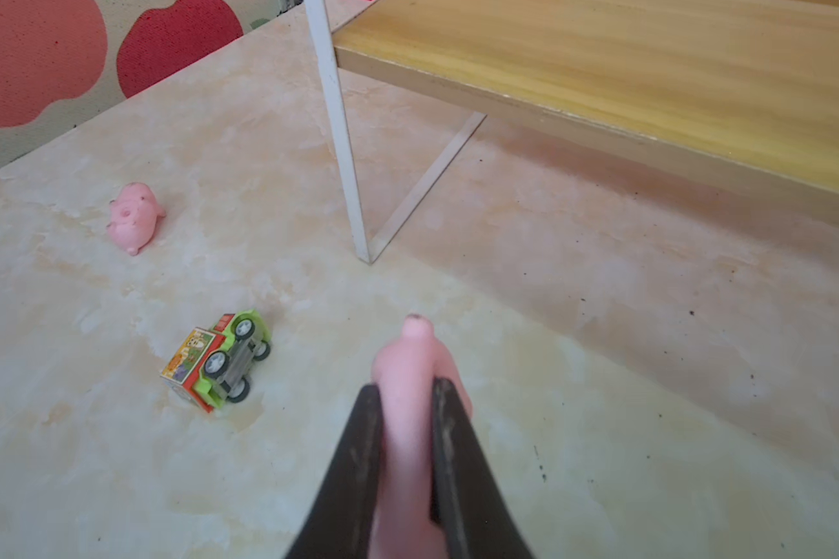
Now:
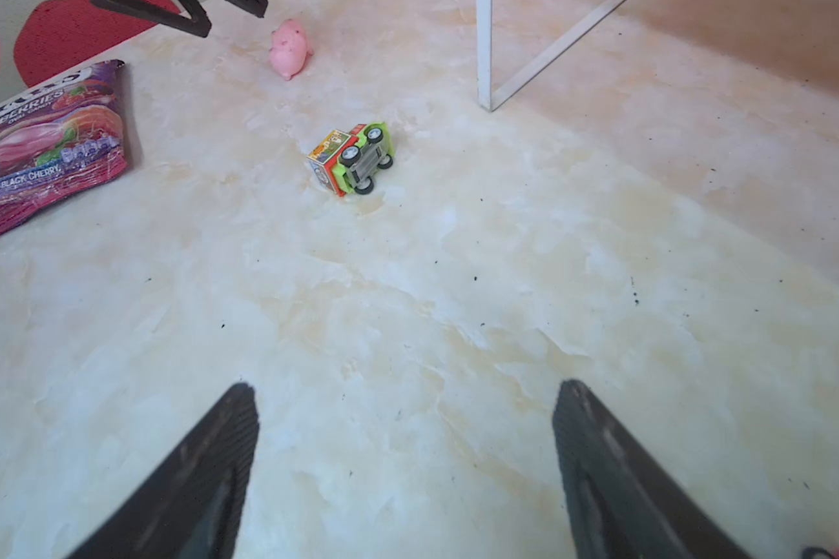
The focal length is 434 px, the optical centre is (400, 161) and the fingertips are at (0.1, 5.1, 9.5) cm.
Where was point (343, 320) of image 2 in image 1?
out of view
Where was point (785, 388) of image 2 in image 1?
[687, 543]
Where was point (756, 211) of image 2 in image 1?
[625, 340]
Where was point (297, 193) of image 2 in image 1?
[151, 418]
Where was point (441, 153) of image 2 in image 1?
[324, 326]
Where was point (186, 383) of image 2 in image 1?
out of view
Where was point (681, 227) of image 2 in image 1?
[568, 373]
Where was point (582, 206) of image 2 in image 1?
[475, 367]
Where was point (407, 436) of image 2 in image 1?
out of view
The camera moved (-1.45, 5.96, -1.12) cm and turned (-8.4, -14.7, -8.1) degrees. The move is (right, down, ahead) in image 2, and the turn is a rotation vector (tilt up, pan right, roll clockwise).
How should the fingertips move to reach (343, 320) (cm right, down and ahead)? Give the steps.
Same point in image 1: out of view, so can't triangulate
Depth ~ 24.2 cm
Right of the camera ~ -3.2 cm
Down from the camera ~ 8.3 cm
Offset = (right, down, depth) - fingertips = (-3.2, 8.3, 24.2) - (0.1, 5.1, 9.5) = (-3.3, 3.2, 14.7) cm
Between the fingers? no
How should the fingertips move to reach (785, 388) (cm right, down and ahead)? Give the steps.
Same point in image 1: (687, 543)
Lens distortion: small
With the camera's turn undone = (687, 543) rotated by (8.4, 14.7, 8.1) degrees = (765, 549)
Shift in y = 549 - 388 = 161 px
Pixels from centre = 549 - 161 = 388 px
Depth = (focal length * move down - pixels from centre * move ahead) / shift = (434 * 5.96 - 388 * (-1.12)) / 161 = (2586.64 - (-434.56)) / 161 = 3021.2 / 161 = 18.8 cm
Right of the camera ~ 16.7 cm
Down from the camera ~ 9.2 cm
Offset = (right, down, depth) - fingertips = (16.7, 9.2, 18.8) - (0.1, 5.1, 9.5) = (16.6, 4.1, 9.3) cm
Between the fingers? no
